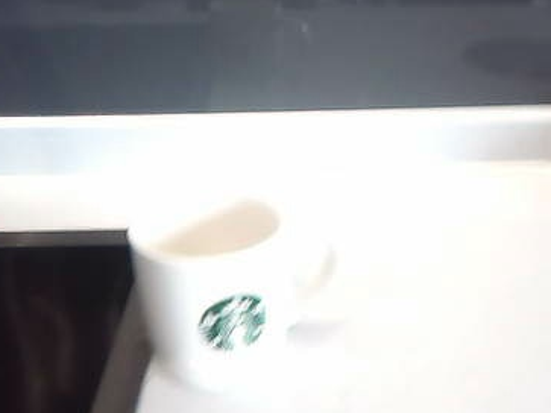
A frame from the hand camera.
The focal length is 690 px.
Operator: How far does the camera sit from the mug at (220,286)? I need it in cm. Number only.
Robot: 35.4
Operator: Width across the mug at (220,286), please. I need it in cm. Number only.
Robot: 10.6
